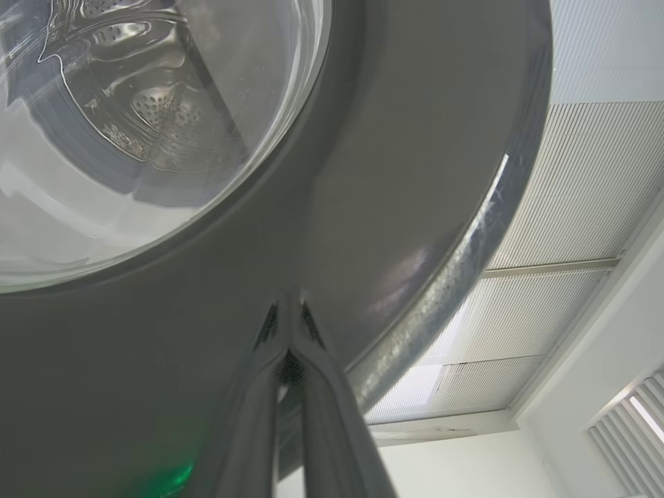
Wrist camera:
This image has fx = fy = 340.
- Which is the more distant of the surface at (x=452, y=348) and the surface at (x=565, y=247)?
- the surface at (x=452, y=348)
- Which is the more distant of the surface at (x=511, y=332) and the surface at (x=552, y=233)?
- the surface at (x=511, y=332)
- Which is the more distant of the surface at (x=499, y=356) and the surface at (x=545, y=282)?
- the surface at (x=499, y=356)
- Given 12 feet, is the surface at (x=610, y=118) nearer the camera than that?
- yes
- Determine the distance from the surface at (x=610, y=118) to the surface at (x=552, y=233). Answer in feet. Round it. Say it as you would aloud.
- two feet
